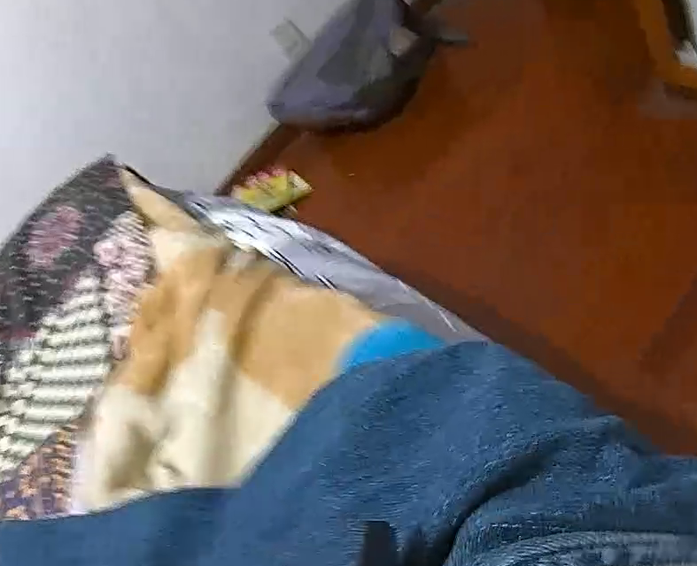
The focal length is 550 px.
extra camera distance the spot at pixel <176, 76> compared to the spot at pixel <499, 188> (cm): 39.7
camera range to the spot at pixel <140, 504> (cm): 19.6
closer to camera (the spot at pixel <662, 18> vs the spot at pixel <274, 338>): spot at pixel <274, 338>
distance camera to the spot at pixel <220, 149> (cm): 157.2
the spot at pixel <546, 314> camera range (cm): 79.4
